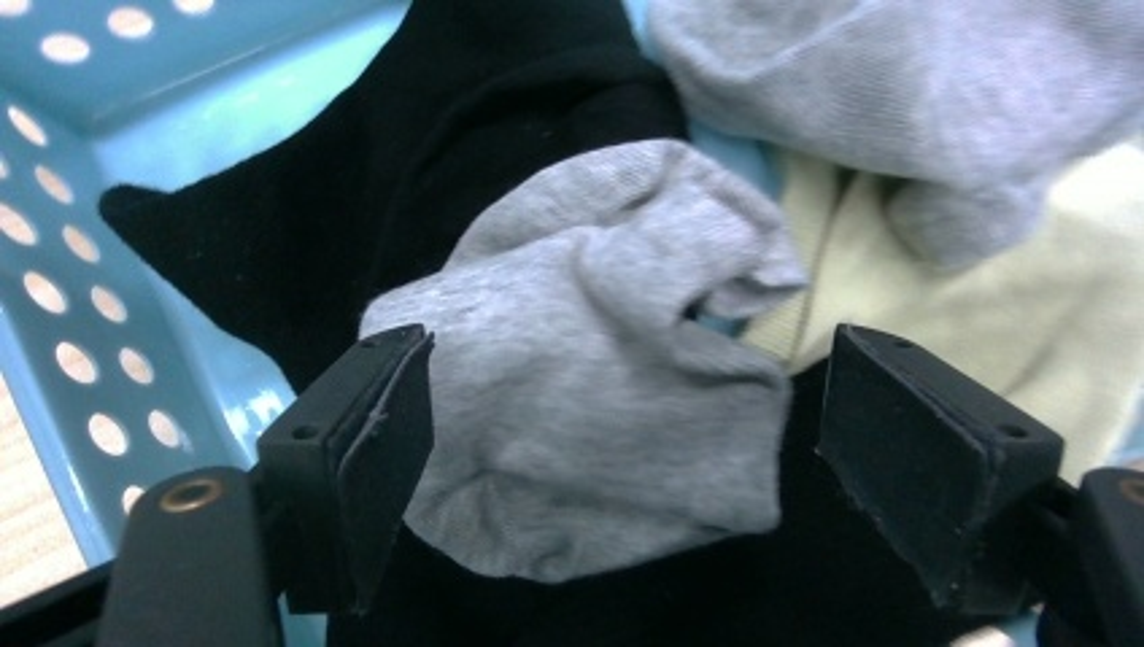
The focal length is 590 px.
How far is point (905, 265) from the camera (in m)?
0.155
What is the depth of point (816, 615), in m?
0.130
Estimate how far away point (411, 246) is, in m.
0.135
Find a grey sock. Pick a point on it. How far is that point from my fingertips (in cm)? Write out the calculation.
Where the fingertips would meet: pixel (622, 362), depth ≈ 11.4 cm
Grey sock: pixel (608, 411), depth ≈ 10.5 cm
Forward = object depth - fingertip depth = 10.5 - 11.4 = -0.9 cm
Right of the fingertips ≈ -0.3 cm
Down from the fingertips ≈ 0.8 cm
Straight-line distance = sqrt(forward^2 + right^2 + down^2) = sqrt((-0.9)^2 + (-0.3)^2 + 0.8^2) = 1.2 cm
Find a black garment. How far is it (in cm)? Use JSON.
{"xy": [511, 84], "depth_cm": 13.5}
